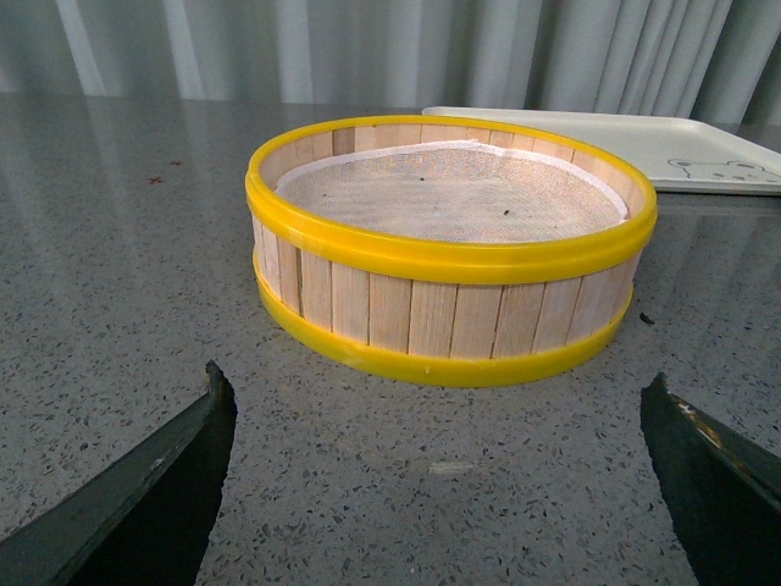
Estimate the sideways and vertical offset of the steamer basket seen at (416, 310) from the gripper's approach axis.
Move 0.2 cm to the right and 3.2 cm down.
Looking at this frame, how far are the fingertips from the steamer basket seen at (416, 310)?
The fingertips are 9.4 cm from the steamer basket.
